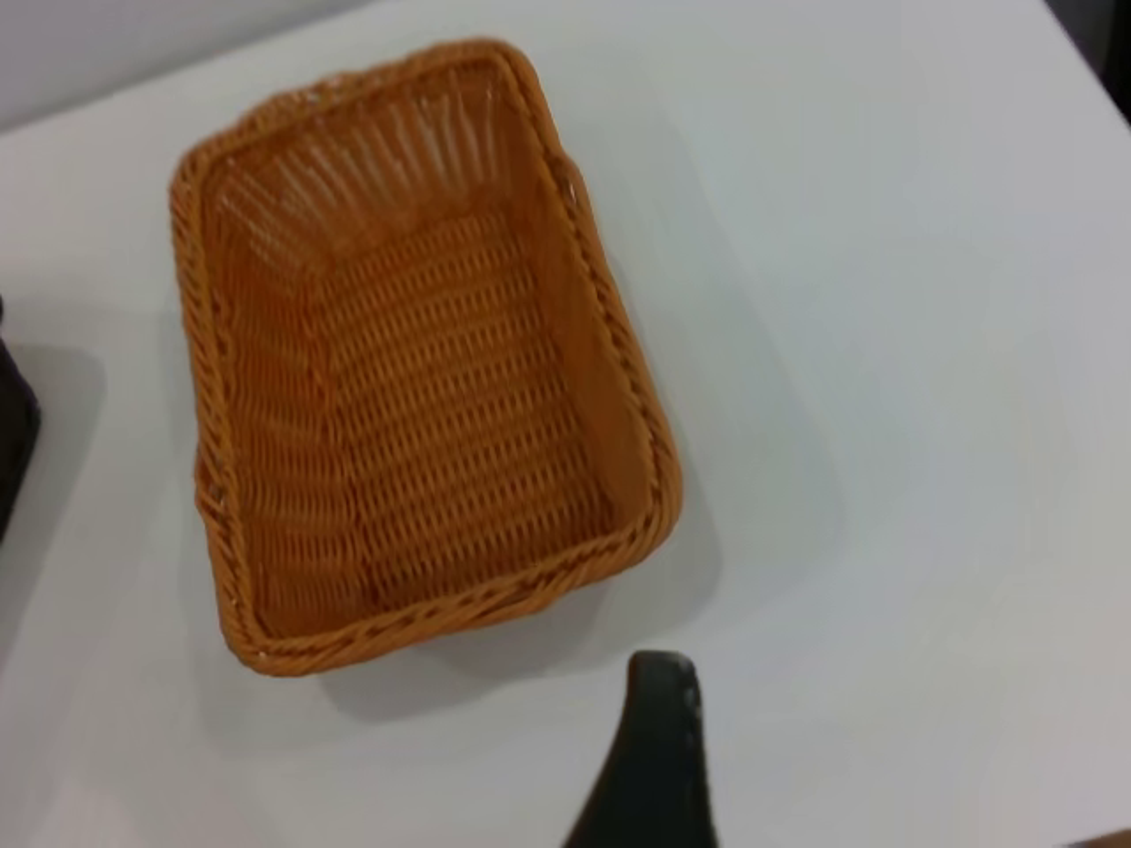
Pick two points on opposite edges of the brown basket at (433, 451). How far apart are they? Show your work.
Physical size ≈ 19.3 cm
Opposite edges: (197, 410), (616, 292)
Apparent size = √((616 - 197)² + (410 - 292)²) = 435 px
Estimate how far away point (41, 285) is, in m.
0.655
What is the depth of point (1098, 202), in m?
0.524
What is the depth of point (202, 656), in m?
0.522
